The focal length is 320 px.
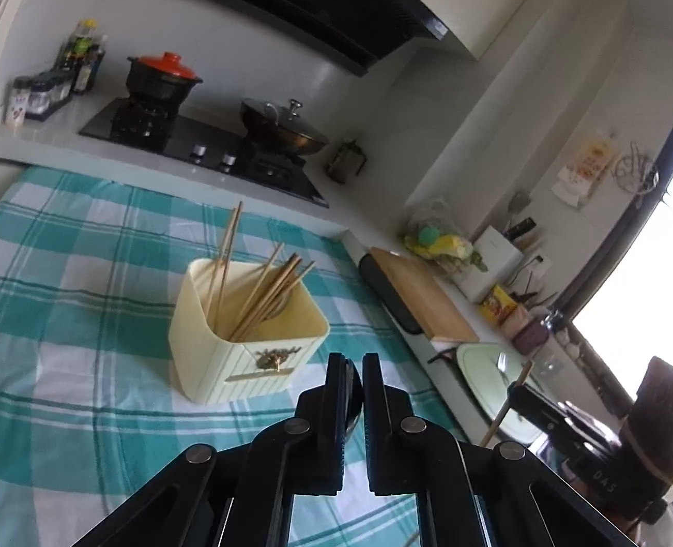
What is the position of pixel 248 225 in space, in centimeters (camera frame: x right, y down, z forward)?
(-20.4, -11.2, 71.9)

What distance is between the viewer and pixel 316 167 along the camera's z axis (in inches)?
51.78

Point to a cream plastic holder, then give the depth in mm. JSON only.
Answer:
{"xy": [230, 351], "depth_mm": 288}

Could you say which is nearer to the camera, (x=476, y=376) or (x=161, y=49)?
(x=476, y=376)

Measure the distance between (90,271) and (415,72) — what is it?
1.31 metres

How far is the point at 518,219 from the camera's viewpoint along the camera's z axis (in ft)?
3.41

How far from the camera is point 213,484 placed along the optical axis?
0.06 m

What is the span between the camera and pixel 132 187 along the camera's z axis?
1.866ft

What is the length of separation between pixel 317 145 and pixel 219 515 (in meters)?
0.98

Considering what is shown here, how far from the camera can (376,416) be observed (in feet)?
0.27

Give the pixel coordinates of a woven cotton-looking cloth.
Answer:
[69, 351]

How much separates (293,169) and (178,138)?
1.240 feet

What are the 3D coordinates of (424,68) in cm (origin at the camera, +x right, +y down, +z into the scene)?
(34.8, -84.4, 108.0)

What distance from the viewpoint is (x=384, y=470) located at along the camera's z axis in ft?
0.22

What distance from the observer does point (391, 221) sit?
1.10 meters

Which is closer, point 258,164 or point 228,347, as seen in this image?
point 228,347

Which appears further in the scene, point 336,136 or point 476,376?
point 336,136

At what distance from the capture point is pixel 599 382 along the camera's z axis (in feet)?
2.47

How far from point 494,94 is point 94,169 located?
1173 mm
